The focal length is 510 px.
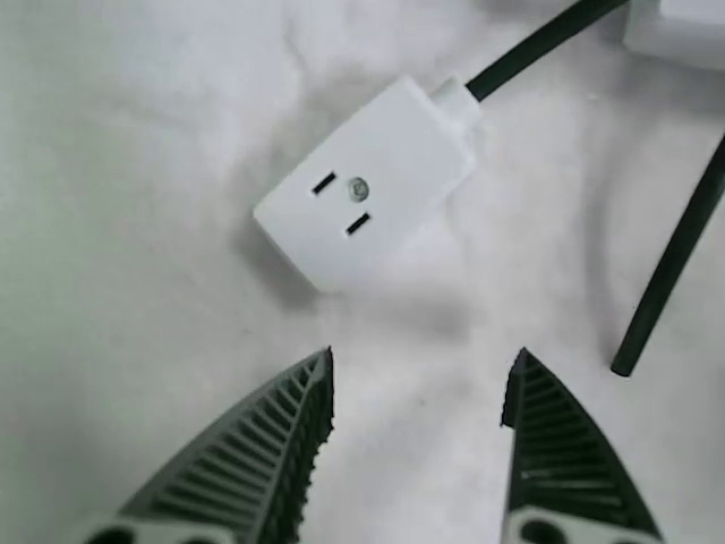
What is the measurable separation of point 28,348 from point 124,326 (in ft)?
0.09

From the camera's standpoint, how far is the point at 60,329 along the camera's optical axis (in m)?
0.13

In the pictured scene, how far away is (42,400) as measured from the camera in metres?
0.14

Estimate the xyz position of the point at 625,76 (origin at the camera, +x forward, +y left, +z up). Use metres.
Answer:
(0.111, -0.058, 0.041)

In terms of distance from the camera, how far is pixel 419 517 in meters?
0.14

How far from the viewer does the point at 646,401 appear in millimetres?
125

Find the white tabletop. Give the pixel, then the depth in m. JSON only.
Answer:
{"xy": [137, 227], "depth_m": 0.127}

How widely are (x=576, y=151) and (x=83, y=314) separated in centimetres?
12.6

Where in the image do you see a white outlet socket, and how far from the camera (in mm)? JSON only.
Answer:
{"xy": [363, 204], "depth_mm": 104}

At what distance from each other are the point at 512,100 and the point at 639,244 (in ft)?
0.14

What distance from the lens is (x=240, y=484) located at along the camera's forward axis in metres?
0.08

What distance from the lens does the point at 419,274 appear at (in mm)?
123

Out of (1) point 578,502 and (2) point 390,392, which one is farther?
(2) point 390,392

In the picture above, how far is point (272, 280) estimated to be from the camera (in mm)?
127

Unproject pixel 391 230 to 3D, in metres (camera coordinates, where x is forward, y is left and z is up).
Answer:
(0.104, -0.008, 0.007)

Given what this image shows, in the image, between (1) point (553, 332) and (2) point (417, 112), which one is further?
(1) point (553, 332)

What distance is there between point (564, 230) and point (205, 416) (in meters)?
0.10

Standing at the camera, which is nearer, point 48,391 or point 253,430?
point 253,430

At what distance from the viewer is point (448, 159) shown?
0.10 meters
